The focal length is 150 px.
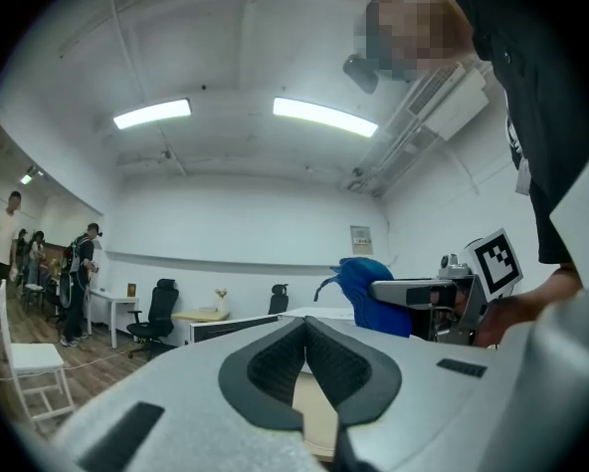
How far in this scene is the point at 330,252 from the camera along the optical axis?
98.07 inches

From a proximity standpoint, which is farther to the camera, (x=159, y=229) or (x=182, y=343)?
(x=159, y=229)

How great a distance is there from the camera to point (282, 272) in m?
2.324

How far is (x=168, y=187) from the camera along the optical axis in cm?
235.7

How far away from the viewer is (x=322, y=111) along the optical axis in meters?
1.352

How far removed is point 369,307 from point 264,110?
248.5cm

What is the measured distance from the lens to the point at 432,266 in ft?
5.756

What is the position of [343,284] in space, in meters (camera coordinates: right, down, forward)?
(0.062, 0.061, 0.179)

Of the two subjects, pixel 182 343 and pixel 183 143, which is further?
pixel 183 143

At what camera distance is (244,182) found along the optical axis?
2.613 meters

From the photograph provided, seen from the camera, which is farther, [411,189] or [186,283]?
[411,189]

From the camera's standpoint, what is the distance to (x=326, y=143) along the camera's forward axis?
2.231 metres

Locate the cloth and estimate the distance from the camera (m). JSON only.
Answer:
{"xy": [369, 292], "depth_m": 0.168}

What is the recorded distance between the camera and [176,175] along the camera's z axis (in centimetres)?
245.7

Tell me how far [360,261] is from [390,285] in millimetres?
46

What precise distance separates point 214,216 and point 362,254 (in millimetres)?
2671

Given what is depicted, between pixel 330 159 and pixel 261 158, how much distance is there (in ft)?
3.990

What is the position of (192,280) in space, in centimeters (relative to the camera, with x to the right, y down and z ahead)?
(-160.5, 67.8, 205.5)
